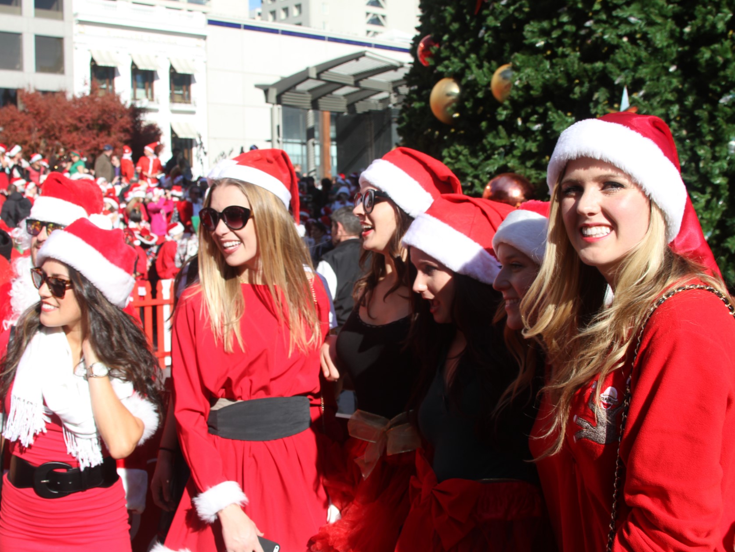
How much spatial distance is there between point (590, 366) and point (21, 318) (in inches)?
88.0

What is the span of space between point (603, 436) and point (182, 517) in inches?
66.2

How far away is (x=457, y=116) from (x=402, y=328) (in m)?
3.15

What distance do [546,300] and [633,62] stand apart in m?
2.87

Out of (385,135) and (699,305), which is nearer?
(699,305)

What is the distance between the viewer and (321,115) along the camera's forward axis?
105 ft

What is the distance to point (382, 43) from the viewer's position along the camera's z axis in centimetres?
3869

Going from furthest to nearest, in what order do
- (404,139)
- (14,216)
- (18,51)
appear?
(18,51), (14,216), (404,139)

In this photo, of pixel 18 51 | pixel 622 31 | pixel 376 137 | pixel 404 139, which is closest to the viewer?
pixel 622 31

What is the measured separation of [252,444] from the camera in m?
2.53

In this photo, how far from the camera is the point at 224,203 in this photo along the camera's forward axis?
279 cm

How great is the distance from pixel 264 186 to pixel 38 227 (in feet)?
5.67

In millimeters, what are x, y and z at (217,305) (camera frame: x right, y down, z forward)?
(-616, 119, 2597)

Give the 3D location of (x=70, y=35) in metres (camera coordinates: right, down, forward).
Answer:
(-16.25, -13.15, 34.75)

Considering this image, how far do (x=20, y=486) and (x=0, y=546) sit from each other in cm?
26

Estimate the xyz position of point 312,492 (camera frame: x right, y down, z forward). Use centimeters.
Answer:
(-23, 89, 259)

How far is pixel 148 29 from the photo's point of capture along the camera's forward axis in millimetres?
34160

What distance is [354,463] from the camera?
8.65 feet

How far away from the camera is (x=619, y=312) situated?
1.54 m

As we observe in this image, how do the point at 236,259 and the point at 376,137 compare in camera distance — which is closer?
the point at 236,259

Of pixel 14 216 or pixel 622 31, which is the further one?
pixel 14 216

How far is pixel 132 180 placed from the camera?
15.9 m

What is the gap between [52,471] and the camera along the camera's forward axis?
241cm
